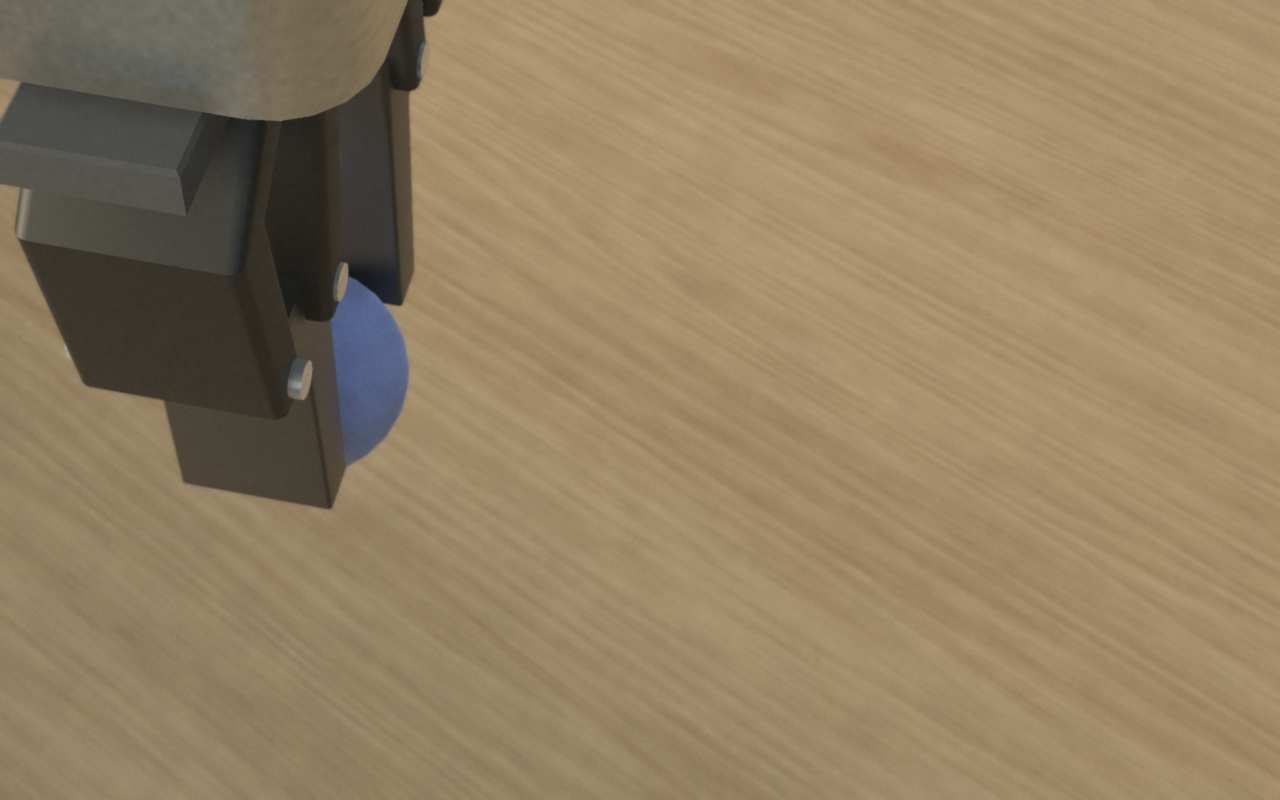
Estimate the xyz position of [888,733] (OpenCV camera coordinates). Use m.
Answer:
(0.141, 0.189, 1.298)

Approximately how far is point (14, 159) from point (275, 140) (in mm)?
28

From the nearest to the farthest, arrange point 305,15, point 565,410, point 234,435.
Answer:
1. point 305,15
2. point 234,435
3. point 565,410

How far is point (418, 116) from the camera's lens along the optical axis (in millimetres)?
1742

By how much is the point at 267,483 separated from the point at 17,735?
1.06 meters

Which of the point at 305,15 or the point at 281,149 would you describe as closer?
the point at 305,15

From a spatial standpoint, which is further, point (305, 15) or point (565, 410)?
point (565, 410)

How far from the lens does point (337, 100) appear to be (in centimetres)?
21.4

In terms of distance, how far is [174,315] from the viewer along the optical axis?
0.778 feet

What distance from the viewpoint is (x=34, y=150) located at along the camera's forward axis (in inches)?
8.34

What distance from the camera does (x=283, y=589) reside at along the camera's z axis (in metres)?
1.38

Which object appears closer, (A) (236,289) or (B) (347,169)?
(A) (236,289)

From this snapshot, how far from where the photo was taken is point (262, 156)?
22.7cm

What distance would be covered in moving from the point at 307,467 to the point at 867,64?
1.54 metres

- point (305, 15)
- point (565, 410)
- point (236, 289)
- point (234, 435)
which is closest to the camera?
point (305, 15)

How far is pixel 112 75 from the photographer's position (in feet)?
0.69

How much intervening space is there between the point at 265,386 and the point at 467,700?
108.4 cm

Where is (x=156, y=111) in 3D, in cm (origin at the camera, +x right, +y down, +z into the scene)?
(-4.5, -2.7, 21.5)

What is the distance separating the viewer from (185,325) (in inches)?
9.40

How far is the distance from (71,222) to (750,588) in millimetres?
1167

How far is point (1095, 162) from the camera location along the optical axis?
1.70m

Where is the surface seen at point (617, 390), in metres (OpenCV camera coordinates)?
(-0.015, -0.006, 1.513)
